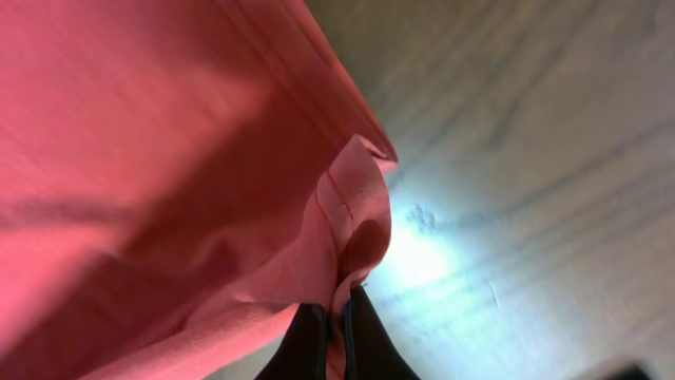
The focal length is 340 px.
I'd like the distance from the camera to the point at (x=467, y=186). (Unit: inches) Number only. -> 6.7
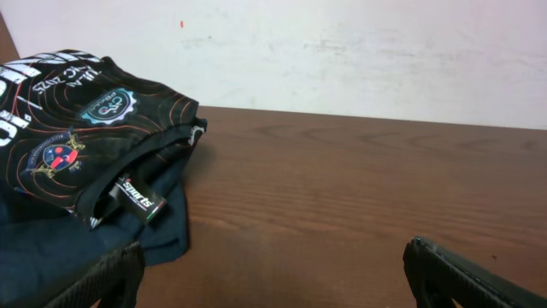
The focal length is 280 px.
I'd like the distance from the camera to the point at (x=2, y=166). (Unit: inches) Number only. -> 9.3
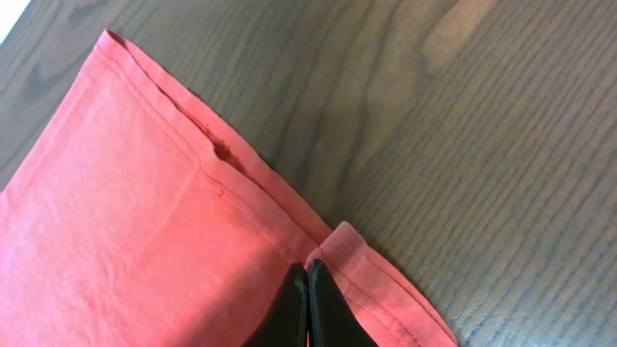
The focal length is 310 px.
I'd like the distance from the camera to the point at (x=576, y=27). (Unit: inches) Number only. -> 5.8
